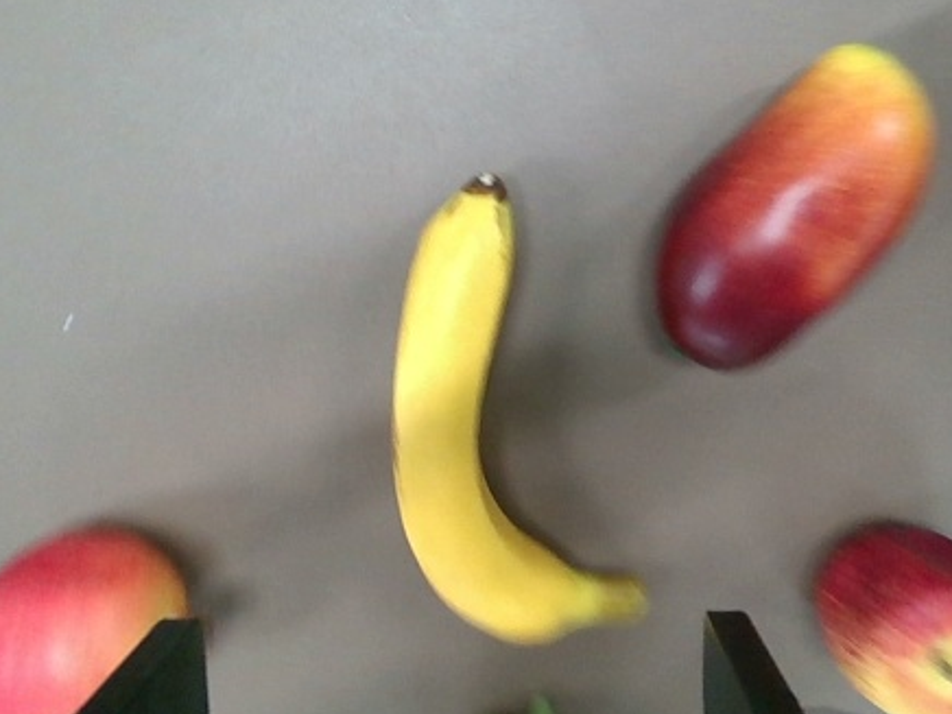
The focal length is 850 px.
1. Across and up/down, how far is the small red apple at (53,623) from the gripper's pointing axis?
15 centimeters left, then 6 centimeters down.
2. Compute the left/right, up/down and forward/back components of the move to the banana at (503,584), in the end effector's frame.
1 centimeter right, then 6 centimeters down, then 16 centimeters forward.
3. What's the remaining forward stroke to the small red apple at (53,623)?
Approx. 12 centimeters.
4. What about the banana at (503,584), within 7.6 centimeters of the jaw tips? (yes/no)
No.
